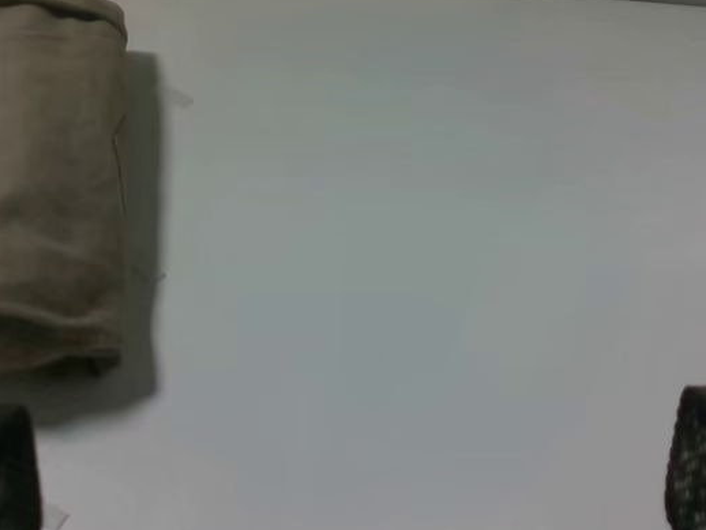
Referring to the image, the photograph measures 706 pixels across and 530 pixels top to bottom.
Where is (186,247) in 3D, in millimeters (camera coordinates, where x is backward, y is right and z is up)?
(-466, -96, 10)

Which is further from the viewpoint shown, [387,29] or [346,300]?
[387,29]

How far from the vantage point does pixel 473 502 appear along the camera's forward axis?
0.386m

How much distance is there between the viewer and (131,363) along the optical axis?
0.408m

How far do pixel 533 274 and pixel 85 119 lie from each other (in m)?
0.261

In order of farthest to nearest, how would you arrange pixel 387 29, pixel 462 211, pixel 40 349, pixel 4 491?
pixel 387 29 > pixel 462 211 > pixel 40 349 > pixel 4 491

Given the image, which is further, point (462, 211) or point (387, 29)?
point (387, 29)

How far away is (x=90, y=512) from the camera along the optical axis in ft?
1.184

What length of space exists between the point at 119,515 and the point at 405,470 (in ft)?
0.432

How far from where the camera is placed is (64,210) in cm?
37.6

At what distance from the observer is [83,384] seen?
400mm

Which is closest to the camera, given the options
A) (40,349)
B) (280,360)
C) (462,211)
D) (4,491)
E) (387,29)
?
(4,491)

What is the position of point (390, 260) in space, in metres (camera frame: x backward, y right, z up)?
(-0.475, 0.022, 0.002)

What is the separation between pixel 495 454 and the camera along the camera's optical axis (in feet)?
1.321

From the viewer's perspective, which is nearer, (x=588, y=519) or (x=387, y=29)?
(x=588, y=519)

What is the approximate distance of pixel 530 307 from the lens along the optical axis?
1.514 feet

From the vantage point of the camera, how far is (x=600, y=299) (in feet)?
1.541

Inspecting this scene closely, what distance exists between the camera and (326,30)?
61.3 centimetres

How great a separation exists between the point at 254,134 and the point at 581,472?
28.6 cm

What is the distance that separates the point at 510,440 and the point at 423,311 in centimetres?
8.4

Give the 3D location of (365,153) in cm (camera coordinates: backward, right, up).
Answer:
(-53.2, 0.8, 7.3)

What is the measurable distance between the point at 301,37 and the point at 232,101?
0.294 ft

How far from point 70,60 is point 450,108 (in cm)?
25.4
